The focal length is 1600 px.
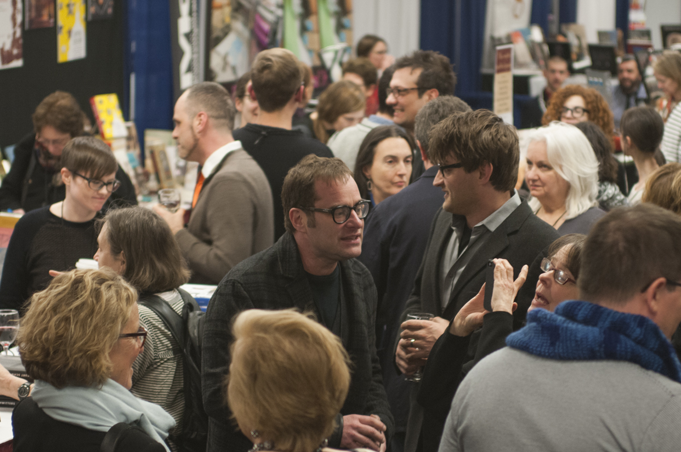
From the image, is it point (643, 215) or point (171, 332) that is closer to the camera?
point (643, 215)

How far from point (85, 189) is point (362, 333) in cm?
228

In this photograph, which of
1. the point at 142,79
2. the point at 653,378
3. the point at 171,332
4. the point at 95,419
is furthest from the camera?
the point at 142,79

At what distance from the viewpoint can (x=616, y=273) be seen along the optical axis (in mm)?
2793

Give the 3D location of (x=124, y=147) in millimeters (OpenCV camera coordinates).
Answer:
(-1522, -557, 11319)

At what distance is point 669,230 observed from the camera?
2.79 meters

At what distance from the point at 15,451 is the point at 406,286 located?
2.76m

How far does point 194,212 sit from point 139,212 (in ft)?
4.69

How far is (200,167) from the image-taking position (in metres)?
7.36

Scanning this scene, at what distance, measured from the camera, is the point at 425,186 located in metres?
6.34

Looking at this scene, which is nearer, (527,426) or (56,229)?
(527,426)

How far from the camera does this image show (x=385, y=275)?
6.54 m

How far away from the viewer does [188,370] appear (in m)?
5.10

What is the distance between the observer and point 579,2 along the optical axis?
1091 inches

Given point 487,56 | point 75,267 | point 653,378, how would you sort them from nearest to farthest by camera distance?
point 653,378
point 75,267
point 487,56

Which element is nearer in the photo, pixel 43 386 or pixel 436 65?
pixel 43 386

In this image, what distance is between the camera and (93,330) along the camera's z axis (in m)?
3.76

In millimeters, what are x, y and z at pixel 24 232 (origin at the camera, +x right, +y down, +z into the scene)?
(-1293, 27, 6575)

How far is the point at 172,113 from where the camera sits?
1246 cm

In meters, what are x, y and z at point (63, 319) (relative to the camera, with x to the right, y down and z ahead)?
(-0.65, 0.22, 3.75)

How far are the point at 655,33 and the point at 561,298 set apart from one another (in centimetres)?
3305

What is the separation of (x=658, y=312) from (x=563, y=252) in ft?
4.58

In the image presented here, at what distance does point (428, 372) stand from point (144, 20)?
310 inches
